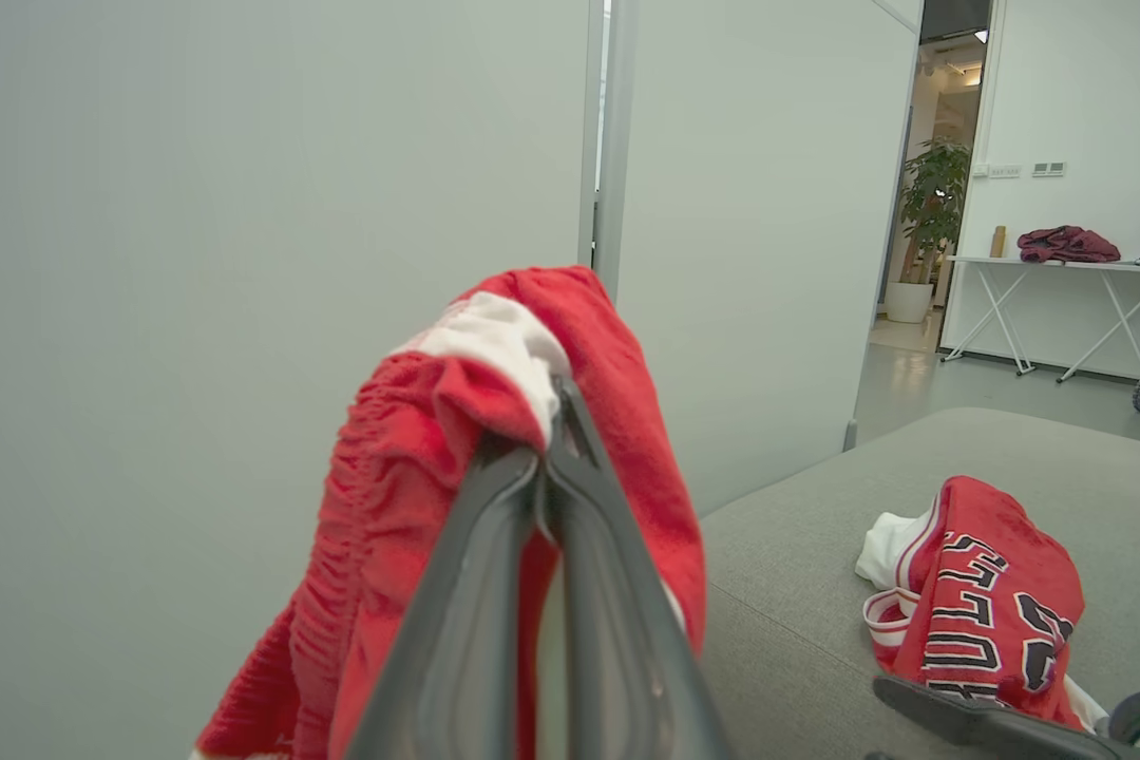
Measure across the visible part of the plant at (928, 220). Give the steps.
Actual size ≈ 113.0 cm
Opposite edges: (919, 283), (941, 137)
Size in pixels = √((941 - 919)² + (283 - 137)²) = 148 px
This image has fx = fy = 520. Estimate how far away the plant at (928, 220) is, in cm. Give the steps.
Distance = focal length × actual size / size in pixels = 520 × 113.0 / 148 = 397.0 cm
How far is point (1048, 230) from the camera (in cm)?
301.4
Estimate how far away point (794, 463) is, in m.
1.285
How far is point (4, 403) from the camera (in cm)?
41.0
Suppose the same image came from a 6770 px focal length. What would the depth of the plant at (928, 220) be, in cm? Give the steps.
Distance = focal length × actual size / size in pixels = 6770 × 113.0 / 148 = 5169.0 cm
